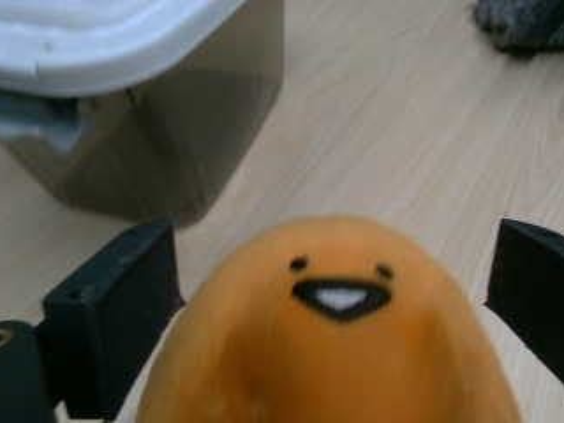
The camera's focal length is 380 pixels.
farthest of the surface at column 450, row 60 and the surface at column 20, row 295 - The surface at column 450, row 60.
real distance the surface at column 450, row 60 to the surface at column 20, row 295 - 0.408 metres.
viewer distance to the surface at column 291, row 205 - 0.267 metres.
